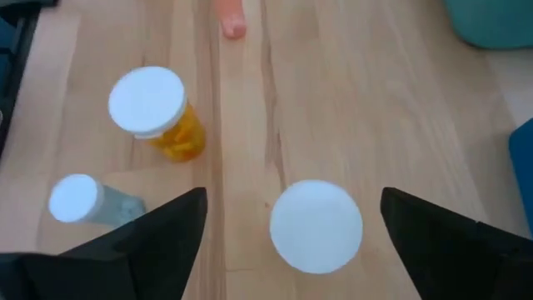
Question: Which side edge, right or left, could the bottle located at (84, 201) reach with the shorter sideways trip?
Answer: Left

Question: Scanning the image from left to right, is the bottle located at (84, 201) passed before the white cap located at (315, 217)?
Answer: Yes

